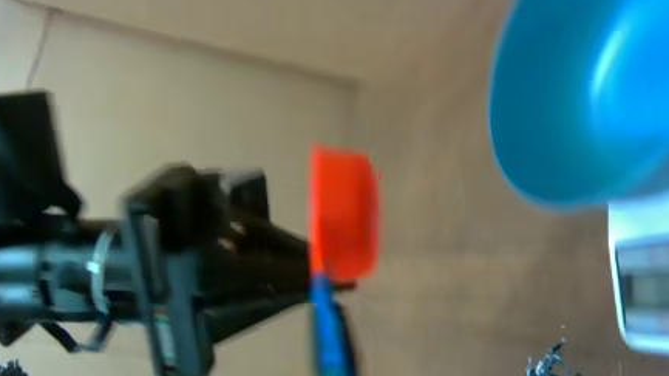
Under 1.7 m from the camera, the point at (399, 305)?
Yes.
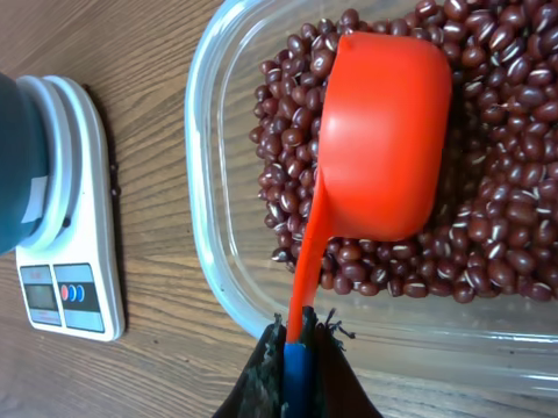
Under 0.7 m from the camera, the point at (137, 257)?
Yes.
